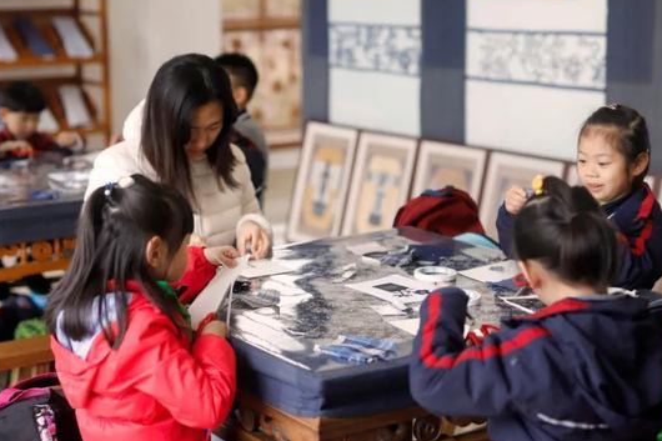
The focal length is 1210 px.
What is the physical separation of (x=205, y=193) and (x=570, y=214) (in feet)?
5.04

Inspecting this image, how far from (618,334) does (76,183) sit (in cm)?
288

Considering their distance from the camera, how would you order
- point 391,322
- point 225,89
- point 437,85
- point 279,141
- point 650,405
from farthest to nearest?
point 279,141, point 437,85, point 225,89, point 391,322, point 650,405

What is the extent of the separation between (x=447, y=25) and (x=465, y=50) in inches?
6.1

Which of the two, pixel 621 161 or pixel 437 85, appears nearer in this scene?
pixel 621 161

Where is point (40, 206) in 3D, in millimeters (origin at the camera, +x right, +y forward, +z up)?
(-1009, 4221, 48)

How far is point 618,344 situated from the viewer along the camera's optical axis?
215cm

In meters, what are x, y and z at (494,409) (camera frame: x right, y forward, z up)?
(0.29, 2.15, -0.34)

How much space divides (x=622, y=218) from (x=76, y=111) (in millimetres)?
5083

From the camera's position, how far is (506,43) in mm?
5184

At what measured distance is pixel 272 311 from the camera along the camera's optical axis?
281 centimetres

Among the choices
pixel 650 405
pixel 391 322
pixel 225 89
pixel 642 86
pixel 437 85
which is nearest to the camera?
pixel 650 405

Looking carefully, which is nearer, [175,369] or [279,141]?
[175,369]

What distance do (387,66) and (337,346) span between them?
11.5 feet

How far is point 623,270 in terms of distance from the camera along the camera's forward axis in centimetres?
308

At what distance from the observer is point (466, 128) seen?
5457 millimetres

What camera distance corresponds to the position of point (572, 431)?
2.14 m

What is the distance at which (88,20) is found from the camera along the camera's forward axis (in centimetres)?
798

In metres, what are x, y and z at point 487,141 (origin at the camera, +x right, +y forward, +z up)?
(0.70, 5.36, 0.35)

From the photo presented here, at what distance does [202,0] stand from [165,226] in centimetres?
569

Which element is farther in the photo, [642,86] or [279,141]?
[279,141]

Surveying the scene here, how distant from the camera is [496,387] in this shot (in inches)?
83.8

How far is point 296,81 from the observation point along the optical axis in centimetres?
974
